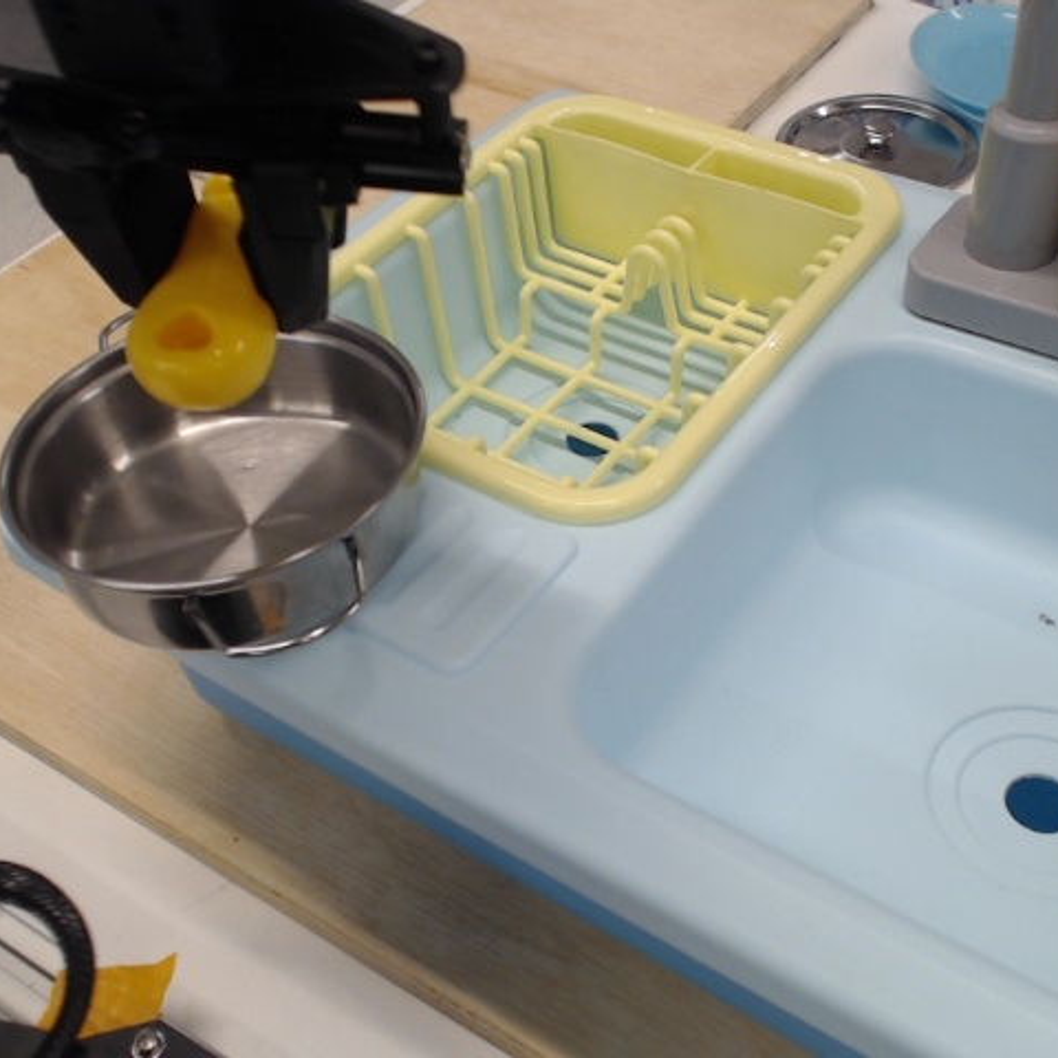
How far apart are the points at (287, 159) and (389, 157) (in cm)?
1.8
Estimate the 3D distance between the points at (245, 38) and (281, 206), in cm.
2.8
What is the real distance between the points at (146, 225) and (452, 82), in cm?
7.8
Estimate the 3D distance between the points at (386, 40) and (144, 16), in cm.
3.9
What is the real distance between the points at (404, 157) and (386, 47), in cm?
2.0
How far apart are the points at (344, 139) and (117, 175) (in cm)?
4.5
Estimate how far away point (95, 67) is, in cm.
21.5
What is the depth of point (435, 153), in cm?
23.7
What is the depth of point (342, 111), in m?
0.240
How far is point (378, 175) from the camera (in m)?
0.241
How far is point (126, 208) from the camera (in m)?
0.252
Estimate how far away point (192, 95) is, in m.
0.218
